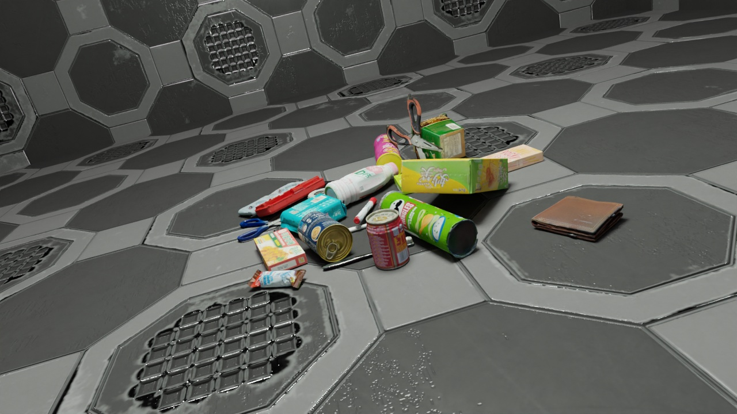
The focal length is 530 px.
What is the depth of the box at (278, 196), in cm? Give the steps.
Edge pixels: (243, 216), (319, 176)
Physical size parallel to the image plane ≈ 22.5 cm
Apparent size = √((319 − 243)² + (216 − 176)²) = 86 px
Distance = focal length × physical size / apparent size = 530 × 22.5 / 86 = 138.7 cm
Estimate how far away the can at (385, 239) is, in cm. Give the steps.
Edge pixels: (380, 209), (394, 269)
Physical size parallel to the image plane ≈ 11.1 cm
Apparent size = √((394 − 380)² + (269 − 209)²) = 62 px
Distance = focal length × physical size / apparent size = 530 × 11.1 / 62 = 94.9 cm
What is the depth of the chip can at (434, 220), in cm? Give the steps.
Edge pixels: (382, 197), (476, 245)
Physical size parallel to the image plane ≈ 20.3 cm
Apparent size = √((476 − 382)² + (245 − 197)²) = 106 px
Distance = focal length × physical size / apparent size = 530 × 20.3 / 106 = 101.5 cm
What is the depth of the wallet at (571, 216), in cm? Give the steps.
Edge pixels: (531, 222), (623, 205)
Physical size parallel to the image plane ≈ 16.5 cm
Apparent size = √((623 − 531)² + (222 − 205)²) = 94 px
Distance = focal length × physical size / apparent size = 530 × 16.5 / 94 = 93.0 cm
